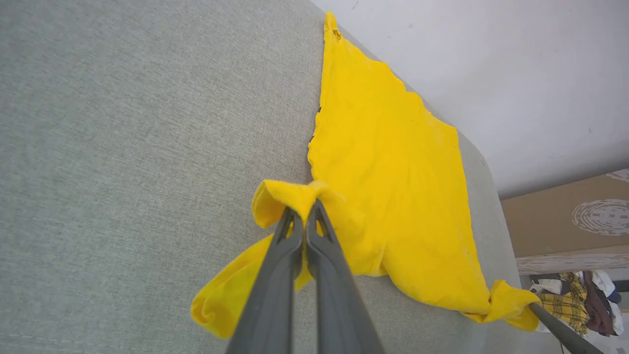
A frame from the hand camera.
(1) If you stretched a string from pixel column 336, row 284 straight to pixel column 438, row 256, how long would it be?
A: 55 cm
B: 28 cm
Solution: B
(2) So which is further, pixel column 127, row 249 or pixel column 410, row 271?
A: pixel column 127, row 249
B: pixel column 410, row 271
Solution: B
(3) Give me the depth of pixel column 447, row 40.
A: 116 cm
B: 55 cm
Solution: B
